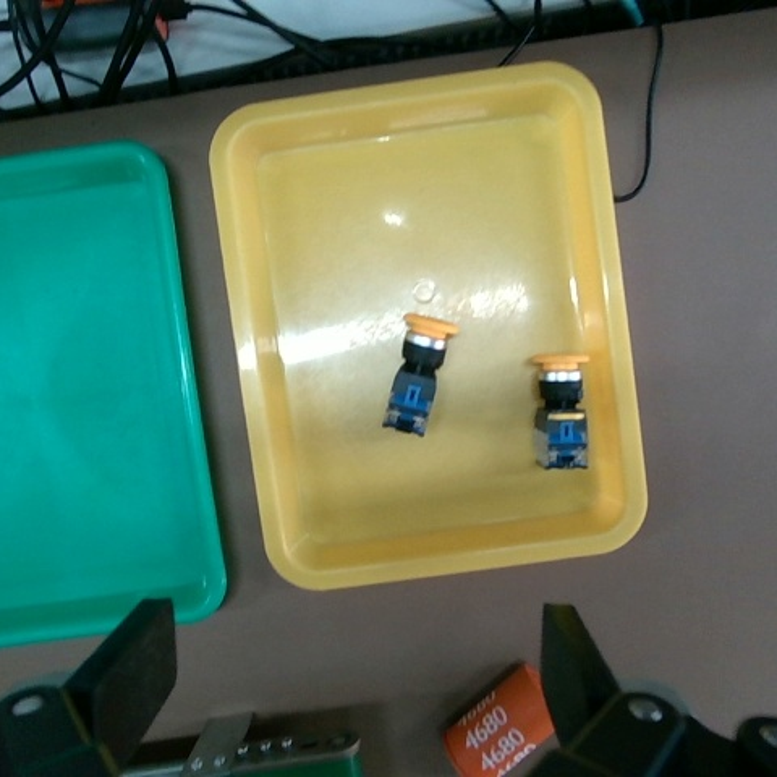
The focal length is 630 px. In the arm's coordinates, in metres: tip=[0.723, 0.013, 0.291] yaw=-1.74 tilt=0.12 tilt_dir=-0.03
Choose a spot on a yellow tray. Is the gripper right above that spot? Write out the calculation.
Yellow tray: at (450, 198)
Spot straight below the gripper: (394, 474)
Error right in the picture ≈ 0.042 m
Error up in the picture ≈ 0.197 m
Picture right, in the arm's axes = (cos(yaw), sin(yaw)) = (cos(-1.74), sin(-1.74)) = (-0.168, -0.986)
Picture up, in the arm's axes = (-sin(yaw), cos(yaw)) = (0.986, -0.168)
Move = error right · picture right + error up · picture up = 0.042 · (-0.168, -0.986) + 0.197 · (0.986, -0.168) = (0.187, -0.075) m
Goal = tip + move = (0.723, 0.013) + (0.187, -0.075) = (0.910, -0.062) m
Distance to move = √(0.187² + (-0.075)²) = 0.201 m
Lined up (within 0.02 m)? 0.201 ≥ 0.02, so no
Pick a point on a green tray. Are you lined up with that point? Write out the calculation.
Green tray: at (47, 478)
Spot straight below the gripper: (394, 474)
Error right in the picture ≈ -0.254 m
Error up in the picture ≈ -0.001 m
Picture right, in the arm's axes = (cos(yaw), sin(yaw)) = (cos(-1.74), sin(-1.74)) = (-0.168, -0.986)
Picture up, in the arm's axes = (-sin(yaw), cos(yaw)) = (0.986, -0.168)
Move = error right · picture right + error up · picture up = -0.254 · (-0.168, -0.986) + (-0.001) · (0.986, -0.168) = (0.042, 0.251) m
Goal = tip + move = (0.723, 0.013) + (0.042, 0.251) = (0.765, 0.264) m
Distance to move = √(0.042² + 0.251²) = 0.254 m
Lined up (within 0.02 m)? 0.254 ≥ 0.02, so no
